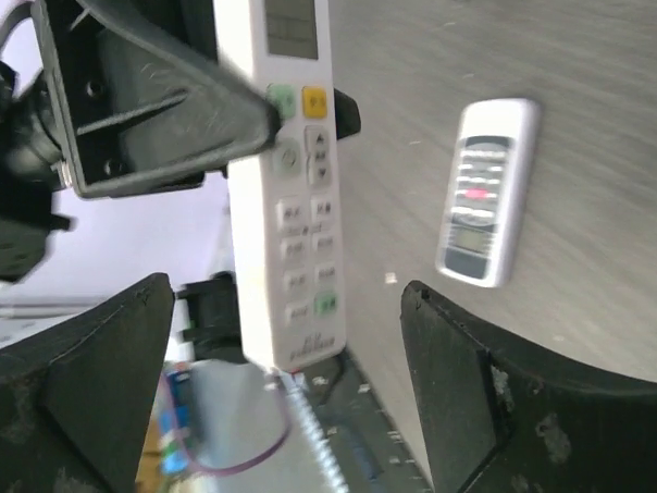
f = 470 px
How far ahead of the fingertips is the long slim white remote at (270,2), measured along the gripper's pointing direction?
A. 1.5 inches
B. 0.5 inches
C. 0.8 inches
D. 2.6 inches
D. 2.6 inches

